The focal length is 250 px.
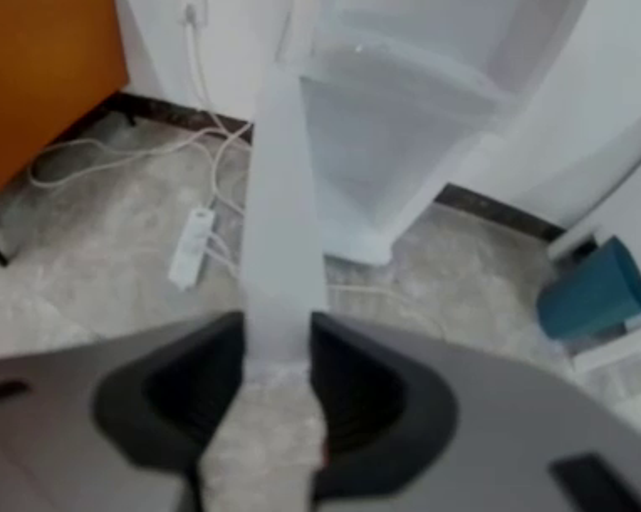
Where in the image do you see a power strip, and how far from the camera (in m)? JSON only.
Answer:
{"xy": [188, 247], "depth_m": 0.475}

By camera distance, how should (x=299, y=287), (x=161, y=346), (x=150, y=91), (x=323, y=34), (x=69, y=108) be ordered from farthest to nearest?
(x=150, y=91)
(x=69, y=108)
(x=323, y=34)
(x=299, y=287)
(x=161, y=346)

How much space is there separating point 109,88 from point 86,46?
0.490 feet

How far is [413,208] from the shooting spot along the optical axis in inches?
19.00

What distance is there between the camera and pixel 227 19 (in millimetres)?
364

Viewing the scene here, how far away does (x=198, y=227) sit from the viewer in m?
0.501

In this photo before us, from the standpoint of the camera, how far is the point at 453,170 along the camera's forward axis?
384mm

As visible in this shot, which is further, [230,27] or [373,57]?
[230,27]

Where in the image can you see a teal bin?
[591,291]

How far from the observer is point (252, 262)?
4.93 inches

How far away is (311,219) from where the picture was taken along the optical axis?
0.454 feet

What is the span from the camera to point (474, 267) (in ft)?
2.365

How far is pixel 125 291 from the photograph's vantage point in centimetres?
42.9

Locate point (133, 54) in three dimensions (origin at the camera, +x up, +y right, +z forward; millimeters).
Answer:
(538, -509, 423)

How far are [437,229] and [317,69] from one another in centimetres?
64.2

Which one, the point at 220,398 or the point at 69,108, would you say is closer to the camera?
the point at 220,398

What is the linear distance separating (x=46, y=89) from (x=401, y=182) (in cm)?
78.8

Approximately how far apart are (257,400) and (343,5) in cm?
59.5

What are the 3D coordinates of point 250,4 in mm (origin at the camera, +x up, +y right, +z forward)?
(509, -124, 337)
